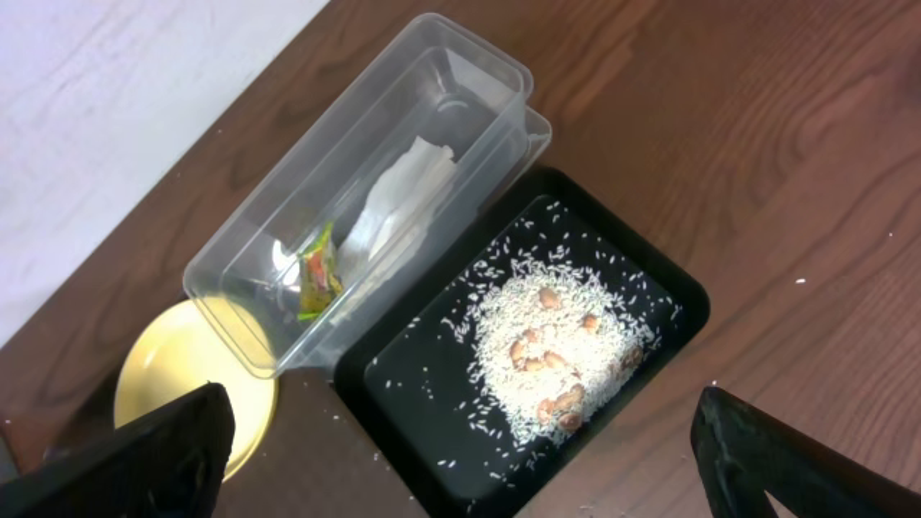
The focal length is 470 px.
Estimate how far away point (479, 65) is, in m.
0.405
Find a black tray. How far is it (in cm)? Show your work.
Pixel: (407, 353)
Opposite edges: (395, 468), (632, 231)
Apparent size = sqrt((632 - 395)^2 + (468 - 231)^2) = 335 px
Real size ≈ 28.6 cm
Depth = focal length * real size / apparent size = 470 * 28.6 / 335 = 40.1 cm
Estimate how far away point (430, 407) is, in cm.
41.1
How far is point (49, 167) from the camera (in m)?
0.474
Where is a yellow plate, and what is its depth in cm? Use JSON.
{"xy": [180, 357], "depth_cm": 48.6}
